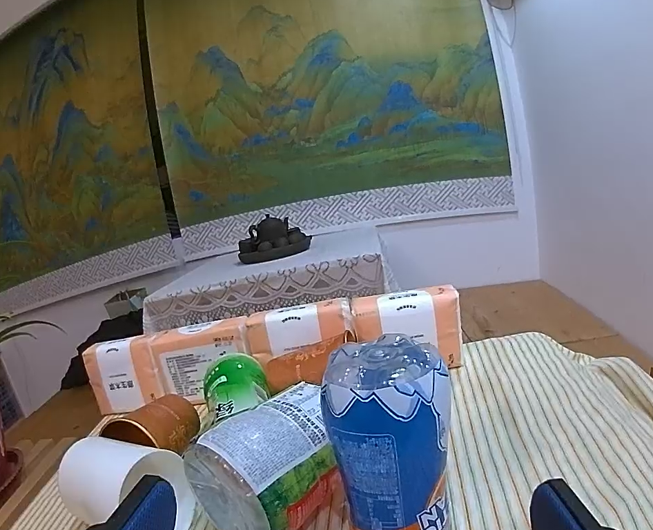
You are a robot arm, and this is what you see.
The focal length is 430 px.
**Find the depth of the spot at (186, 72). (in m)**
1.729

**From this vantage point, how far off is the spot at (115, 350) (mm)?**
463

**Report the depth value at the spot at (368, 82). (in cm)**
168.8

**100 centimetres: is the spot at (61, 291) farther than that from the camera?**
yes

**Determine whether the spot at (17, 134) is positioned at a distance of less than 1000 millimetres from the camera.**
no

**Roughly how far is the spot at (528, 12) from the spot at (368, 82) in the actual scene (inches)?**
28.9

